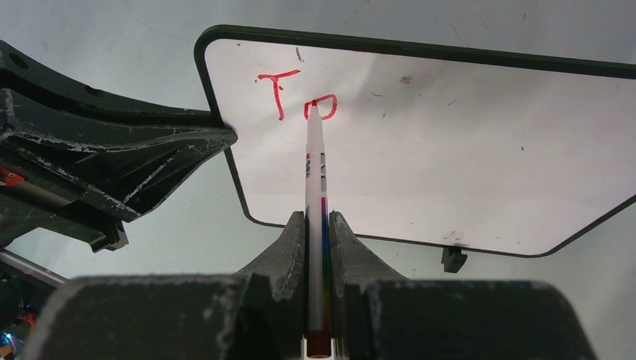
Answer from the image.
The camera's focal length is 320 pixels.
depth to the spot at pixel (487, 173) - 22.6 cm
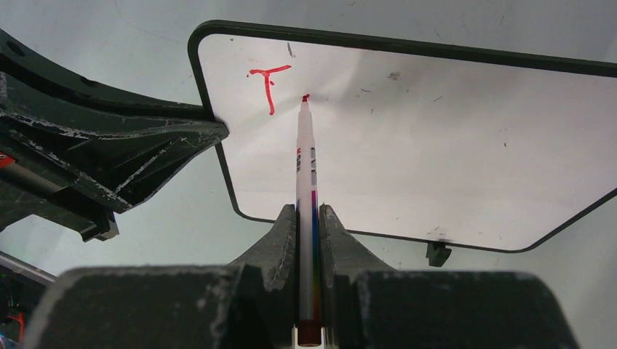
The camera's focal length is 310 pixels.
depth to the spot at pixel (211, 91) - 19.5 cm
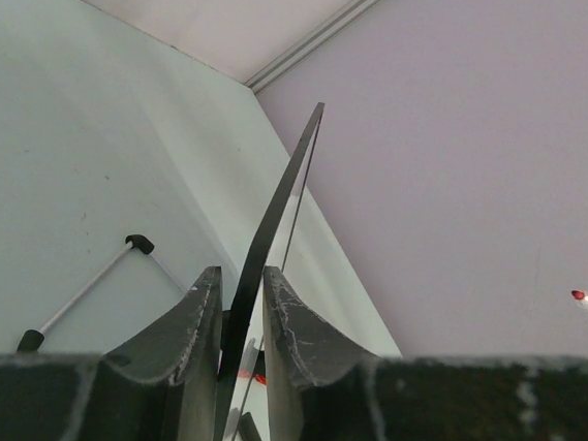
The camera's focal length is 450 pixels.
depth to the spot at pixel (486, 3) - 83.4 cm
